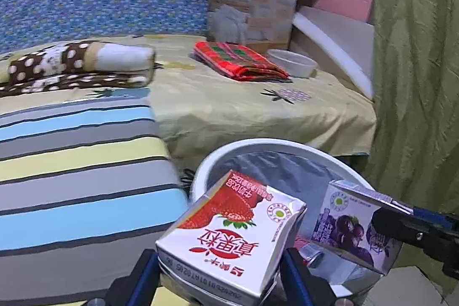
What's the actual width across the strawberry carton at [221, 255]? Report lengths in centimeters. Answer in a sentence. -> Width-wise, the strawberry carton at [221, 255] comes in at 4.9 centimetres.
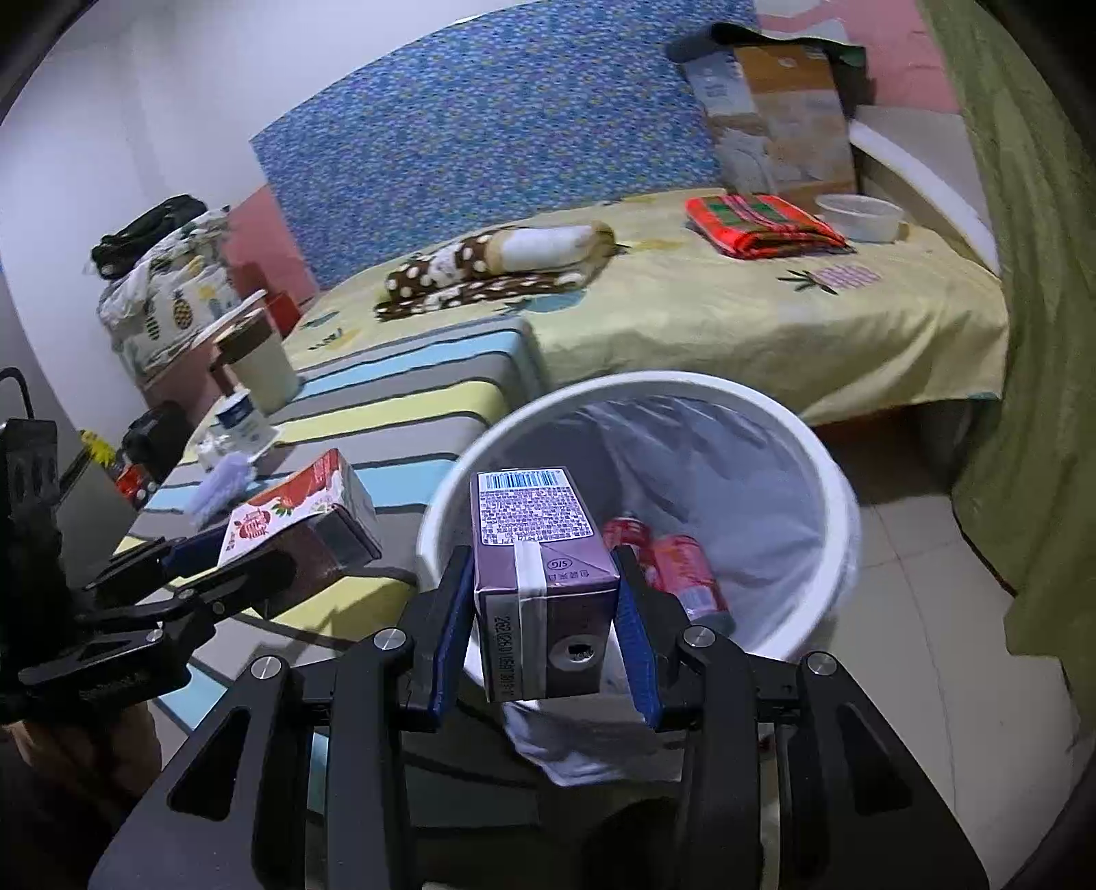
What's the actual width across the purple carton at [546, 573]? Report lengths in centimeters. Answer in a sentence. -> Width-wise, the purple carton at [546, 573] comes in at 3.6 centimetres.
